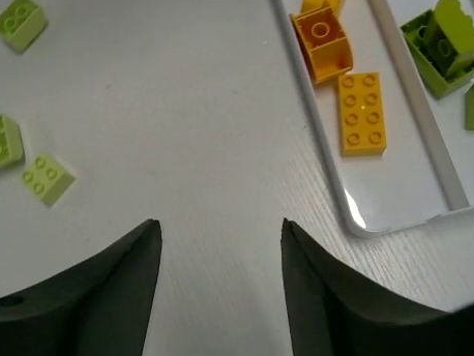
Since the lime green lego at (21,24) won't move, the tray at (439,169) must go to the left in the image to meet it.
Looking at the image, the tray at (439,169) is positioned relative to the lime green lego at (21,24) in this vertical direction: down.
